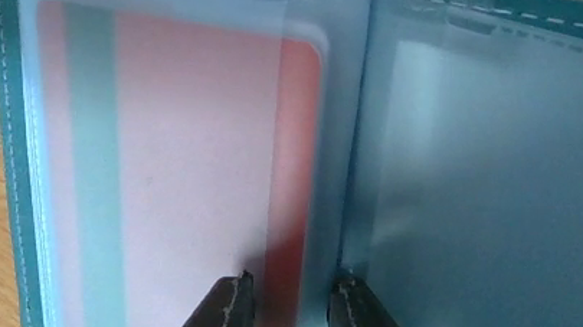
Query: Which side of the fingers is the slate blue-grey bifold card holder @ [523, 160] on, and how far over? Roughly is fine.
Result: About 3 centimeters to the right.
